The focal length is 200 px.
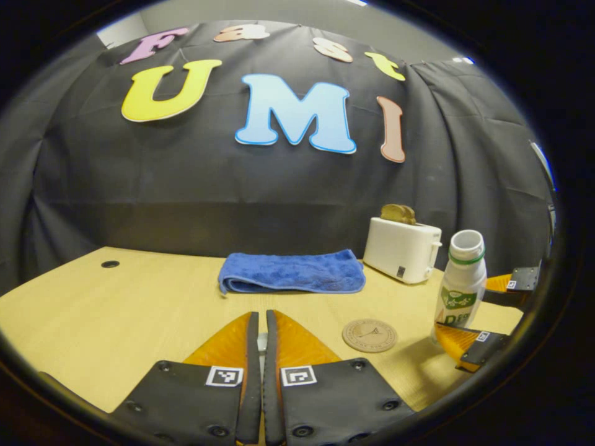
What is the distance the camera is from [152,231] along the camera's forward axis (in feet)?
1.600

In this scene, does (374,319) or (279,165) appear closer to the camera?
(374,319)

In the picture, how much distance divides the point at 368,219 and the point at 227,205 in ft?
1.528

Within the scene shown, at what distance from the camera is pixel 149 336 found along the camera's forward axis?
0.183m

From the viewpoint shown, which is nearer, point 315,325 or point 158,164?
point 315,325

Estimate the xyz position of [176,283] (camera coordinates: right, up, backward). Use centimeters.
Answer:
(-27.2, -16.2, -37.1)

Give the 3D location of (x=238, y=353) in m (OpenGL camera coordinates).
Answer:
(-0.025, -0.072, -0.072)

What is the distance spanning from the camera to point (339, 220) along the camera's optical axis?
2.064ft

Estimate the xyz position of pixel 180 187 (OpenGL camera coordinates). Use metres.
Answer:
(-0.337, 0.122, -0.489)

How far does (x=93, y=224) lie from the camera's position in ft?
1.327

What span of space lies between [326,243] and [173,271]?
0.469 m

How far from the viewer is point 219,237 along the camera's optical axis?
1.791 ft

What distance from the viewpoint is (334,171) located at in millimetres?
600

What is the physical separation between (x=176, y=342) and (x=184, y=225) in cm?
40.6

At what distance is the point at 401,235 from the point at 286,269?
1.064 ft

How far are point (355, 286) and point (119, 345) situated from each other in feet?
1.581

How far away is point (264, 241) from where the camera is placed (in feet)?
1.908

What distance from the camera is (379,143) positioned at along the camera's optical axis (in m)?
0.621

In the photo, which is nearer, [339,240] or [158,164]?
[158,164]

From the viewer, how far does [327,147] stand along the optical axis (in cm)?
57.5

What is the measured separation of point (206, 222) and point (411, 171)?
78.7 centimetres
